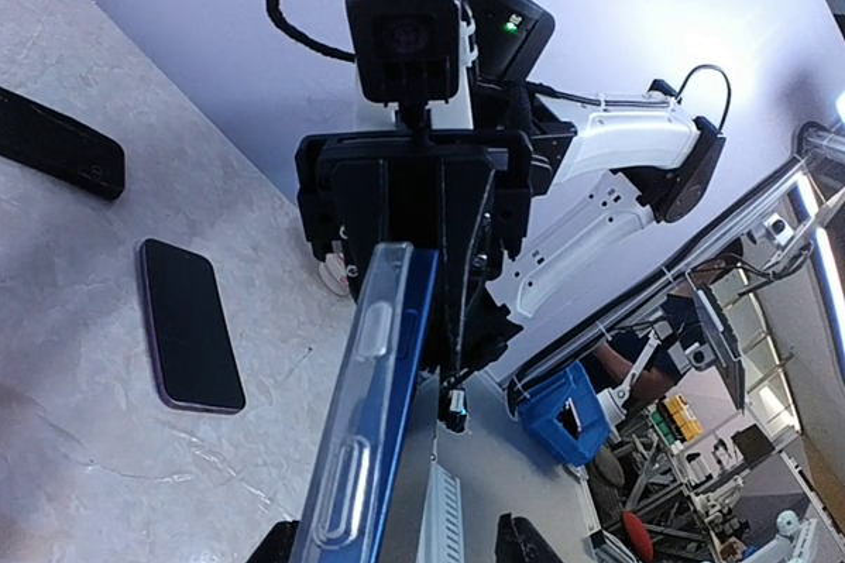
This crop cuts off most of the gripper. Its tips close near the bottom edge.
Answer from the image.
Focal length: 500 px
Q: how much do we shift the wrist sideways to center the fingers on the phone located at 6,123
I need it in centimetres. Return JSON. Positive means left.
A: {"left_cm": 30.0}
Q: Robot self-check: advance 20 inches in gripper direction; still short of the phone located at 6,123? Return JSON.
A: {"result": false}
